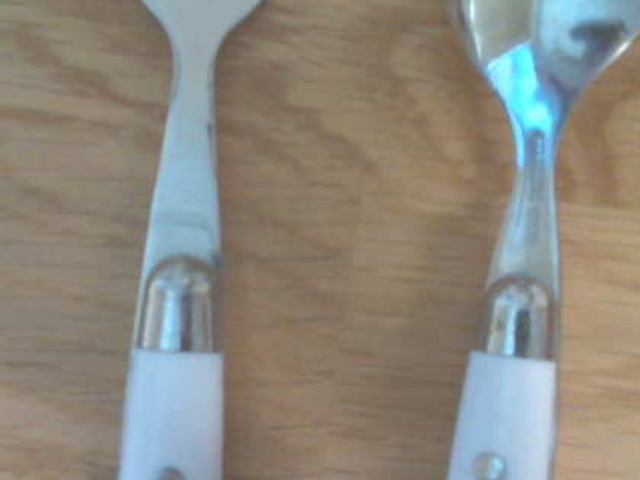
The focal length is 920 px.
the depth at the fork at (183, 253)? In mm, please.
approx. 136 millimeters
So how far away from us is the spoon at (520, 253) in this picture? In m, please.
approx. 0.14 meters
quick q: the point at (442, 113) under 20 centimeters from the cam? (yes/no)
yes
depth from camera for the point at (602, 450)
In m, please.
approx. 0.15 meters
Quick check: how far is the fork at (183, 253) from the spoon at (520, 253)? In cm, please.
approx. 5 centimeters
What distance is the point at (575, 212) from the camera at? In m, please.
approx. 0.15 meters
